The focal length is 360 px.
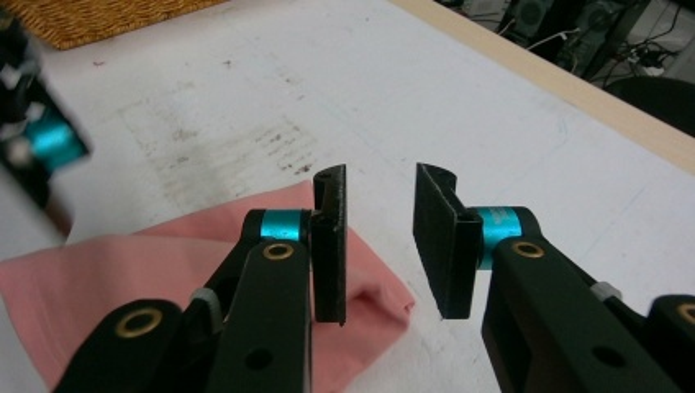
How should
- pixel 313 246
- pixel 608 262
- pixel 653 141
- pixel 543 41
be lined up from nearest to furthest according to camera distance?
pixel 313 246 < pixel 608 262 < pixel 653 141 < pixel 543 41

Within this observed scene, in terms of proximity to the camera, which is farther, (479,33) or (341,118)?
(479,33)

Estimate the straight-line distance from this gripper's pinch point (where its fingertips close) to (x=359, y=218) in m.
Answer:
0.155

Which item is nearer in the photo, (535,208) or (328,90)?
(535,208)

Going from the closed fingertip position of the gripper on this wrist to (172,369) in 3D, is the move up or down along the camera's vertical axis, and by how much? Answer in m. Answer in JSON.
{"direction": "down", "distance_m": 0.019}

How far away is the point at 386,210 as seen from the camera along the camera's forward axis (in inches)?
10.72

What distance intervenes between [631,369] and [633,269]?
0.858ft

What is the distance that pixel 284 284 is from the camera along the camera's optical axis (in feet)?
0.202

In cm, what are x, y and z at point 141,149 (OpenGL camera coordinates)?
(-17.6, 4.0, -30.4)

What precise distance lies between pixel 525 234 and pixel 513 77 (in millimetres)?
363

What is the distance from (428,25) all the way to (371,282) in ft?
1.199

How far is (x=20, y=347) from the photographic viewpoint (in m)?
0.206

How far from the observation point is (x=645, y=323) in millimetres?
61

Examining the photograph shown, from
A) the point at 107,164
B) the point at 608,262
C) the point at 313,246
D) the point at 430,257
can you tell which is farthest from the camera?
the point at 107,164

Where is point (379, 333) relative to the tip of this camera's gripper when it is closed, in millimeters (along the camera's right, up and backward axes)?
(10, -73, -94)

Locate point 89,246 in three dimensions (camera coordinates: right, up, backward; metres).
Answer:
(-0.152, -0.030, -0.209)

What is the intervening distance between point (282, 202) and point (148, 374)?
22.4cm

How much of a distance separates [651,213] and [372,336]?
0.244 m

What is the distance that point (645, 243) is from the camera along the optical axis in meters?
0.260

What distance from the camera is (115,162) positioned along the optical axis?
29.4cm

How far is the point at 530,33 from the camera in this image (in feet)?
4.781

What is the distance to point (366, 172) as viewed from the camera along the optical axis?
295mm

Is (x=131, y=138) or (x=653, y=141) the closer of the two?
(x=131, y=138)

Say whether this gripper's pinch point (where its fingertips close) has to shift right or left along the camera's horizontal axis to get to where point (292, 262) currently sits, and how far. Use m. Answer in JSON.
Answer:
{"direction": "left", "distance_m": 0.019}

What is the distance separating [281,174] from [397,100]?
14.3 centimetres

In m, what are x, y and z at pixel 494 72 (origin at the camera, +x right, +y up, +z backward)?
(0.161, 0.135, -0.389)

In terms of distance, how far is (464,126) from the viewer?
333 mm
